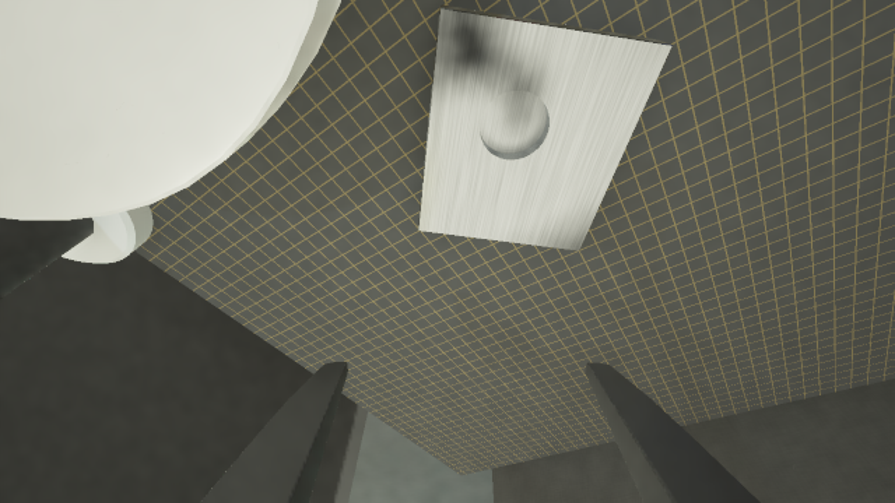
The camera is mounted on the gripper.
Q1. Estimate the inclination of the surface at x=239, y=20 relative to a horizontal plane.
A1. 40 deg.

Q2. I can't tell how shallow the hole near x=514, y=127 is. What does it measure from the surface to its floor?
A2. 8 mm.

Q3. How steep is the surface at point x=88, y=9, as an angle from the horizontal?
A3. 31 deg.

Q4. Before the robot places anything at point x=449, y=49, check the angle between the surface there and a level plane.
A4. 0 deg.

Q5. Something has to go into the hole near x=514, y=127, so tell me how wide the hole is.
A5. 36 mm.

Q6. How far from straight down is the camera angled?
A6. 38 deg.

